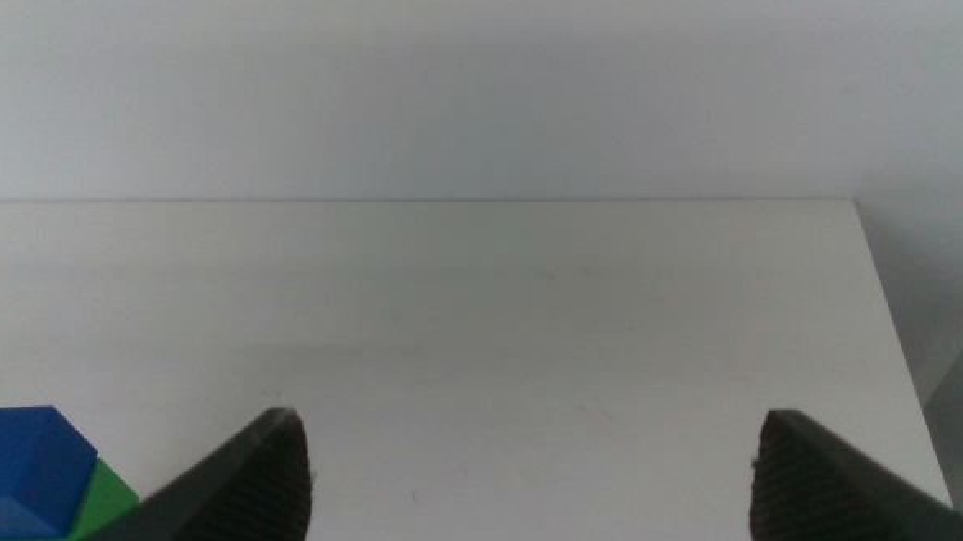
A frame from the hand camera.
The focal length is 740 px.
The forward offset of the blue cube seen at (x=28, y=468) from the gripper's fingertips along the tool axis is 20.3 centimetres.
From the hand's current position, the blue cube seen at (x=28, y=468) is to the left.
